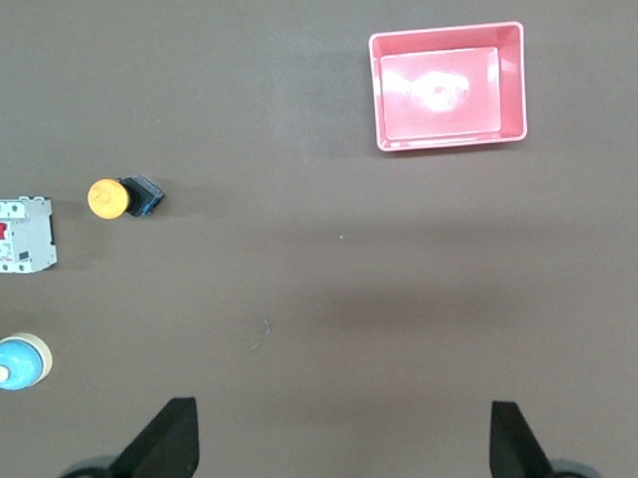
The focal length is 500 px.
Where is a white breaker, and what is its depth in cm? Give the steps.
Position in the image: (13, 240)
Endpoints: (9, 200), (17, 272)
Size in pixels = sqrt((17 - 9)^2 + (272 - 200)^2) = 72 px
Real size: about 7.6 cm
Distance = focal length * real size / size in pixels = 500 * 7.6 / 72 = 52.8 cm
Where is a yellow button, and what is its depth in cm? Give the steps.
Position in the image: (108, 199)
Endpoints: (88, 199), (129, 199)
Size in pixels = 129 - 88 = 41 px
Real size: about 4.0 cm
Distance = focal length * real size / size in pixels = 500 * 4.0 / 41 = 48.8 cm
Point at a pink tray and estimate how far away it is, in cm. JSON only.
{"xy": [449, 85], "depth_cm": 53.5}
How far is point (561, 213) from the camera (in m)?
0.56
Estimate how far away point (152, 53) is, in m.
0.53
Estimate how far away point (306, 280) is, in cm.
57.6
